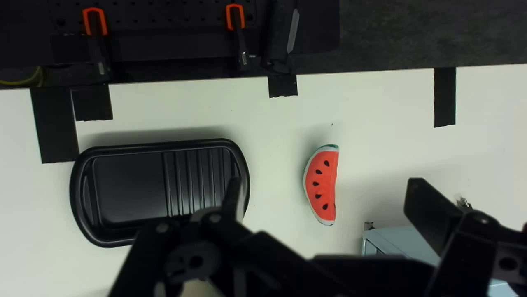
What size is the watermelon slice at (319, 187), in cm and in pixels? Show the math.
Real size ≈ 12.6 cm
Edges: (318, 220), (322, 146)
Apparent size = √((322 − 318)² + (220 − 146)²) = 74 px
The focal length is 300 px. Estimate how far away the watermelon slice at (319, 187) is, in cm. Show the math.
Distance from the camera = focal length × real size / apparent size = 300 × 12.6 / 74 = 51.1 cm
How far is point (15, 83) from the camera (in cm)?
44.7
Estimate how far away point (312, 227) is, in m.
0.561
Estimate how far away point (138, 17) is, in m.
0.464
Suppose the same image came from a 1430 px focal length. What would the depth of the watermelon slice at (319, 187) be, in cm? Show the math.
Distance from the camera = focal length × real size / apparent size = 1430 × 12.6 / 74 = 243.5 cm
